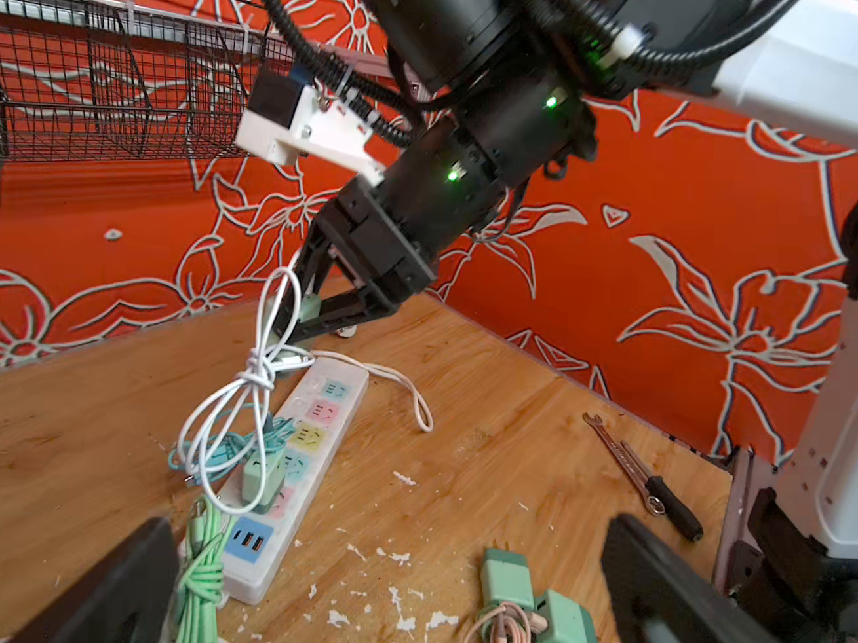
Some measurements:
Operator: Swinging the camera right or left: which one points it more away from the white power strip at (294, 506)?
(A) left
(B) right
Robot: (B) right
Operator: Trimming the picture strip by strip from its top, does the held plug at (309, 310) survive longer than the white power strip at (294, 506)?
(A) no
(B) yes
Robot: (A) no
